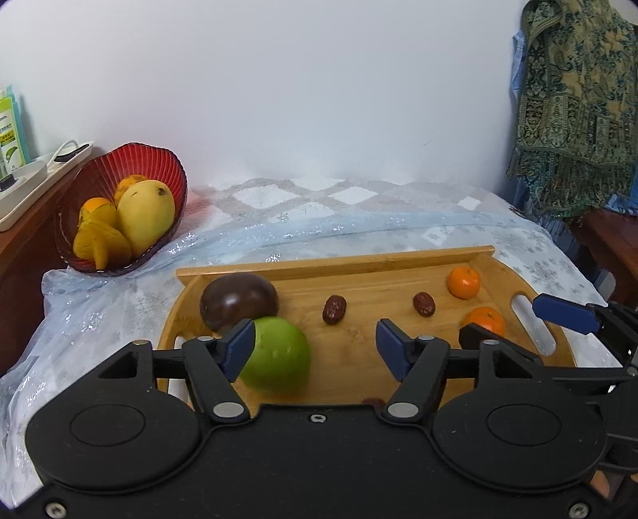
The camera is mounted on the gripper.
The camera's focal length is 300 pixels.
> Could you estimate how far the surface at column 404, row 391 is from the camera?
roughly 0.067 metres
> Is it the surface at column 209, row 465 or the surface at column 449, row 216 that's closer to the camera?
the surface at column 209, row 465
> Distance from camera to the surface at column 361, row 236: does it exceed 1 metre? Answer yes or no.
no
